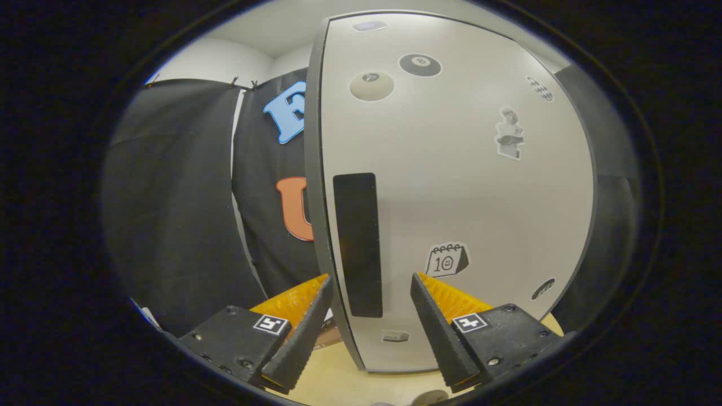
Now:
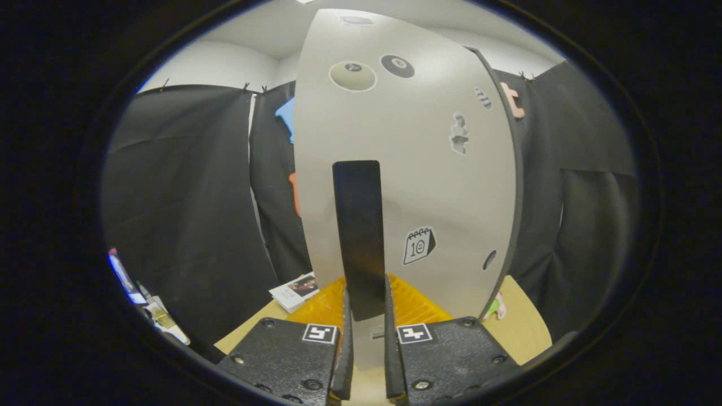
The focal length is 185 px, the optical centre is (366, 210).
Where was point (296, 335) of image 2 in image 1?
on the gripper
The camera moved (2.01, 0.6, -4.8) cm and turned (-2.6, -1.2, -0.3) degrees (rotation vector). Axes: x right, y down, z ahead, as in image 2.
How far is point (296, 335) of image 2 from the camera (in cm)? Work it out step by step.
In image 1: it moves with the camera, so can't triangulate
Depth by eye ≈ 5.8 cm
